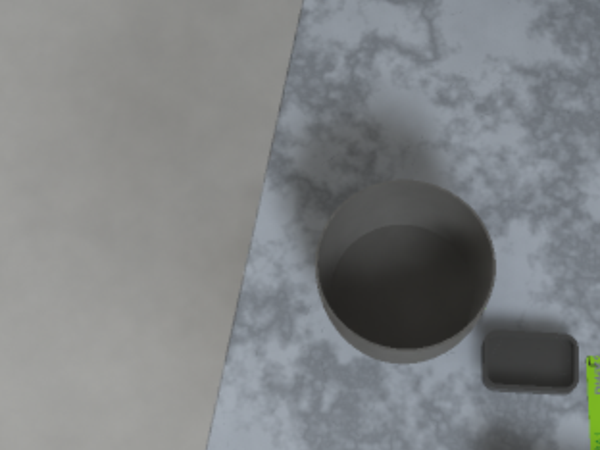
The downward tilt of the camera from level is 69°.
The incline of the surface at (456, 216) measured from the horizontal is 86°.
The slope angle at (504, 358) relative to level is 0°.
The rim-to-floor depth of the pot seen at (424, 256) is 69 millimeters.
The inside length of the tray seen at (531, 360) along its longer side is 65 millimeters.
